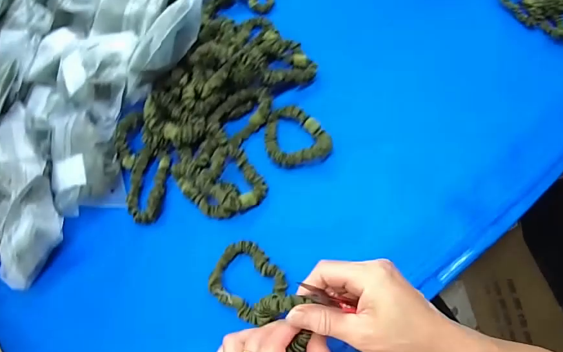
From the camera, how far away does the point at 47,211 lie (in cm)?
38.4

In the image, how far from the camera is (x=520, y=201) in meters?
0.355

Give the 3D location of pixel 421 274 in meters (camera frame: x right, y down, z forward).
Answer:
(0.131, 0.090, 0.346)

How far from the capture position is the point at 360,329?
0.837 ft

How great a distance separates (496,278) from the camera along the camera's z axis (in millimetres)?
758

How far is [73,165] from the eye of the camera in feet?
1.337

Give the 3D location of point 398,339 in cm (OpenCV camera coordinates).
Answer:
(7.9, 11.1, 24.5)

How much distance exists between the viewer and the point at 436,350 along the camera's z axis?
0.242 m

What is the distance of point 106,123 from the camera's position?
417 millimetres

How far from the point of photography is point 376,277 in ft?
0.861

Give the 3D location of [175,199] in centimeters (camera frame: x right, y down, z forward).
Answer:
(-11.2, 2.3, 40.5)

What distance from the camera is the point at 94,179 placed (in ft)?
1.330
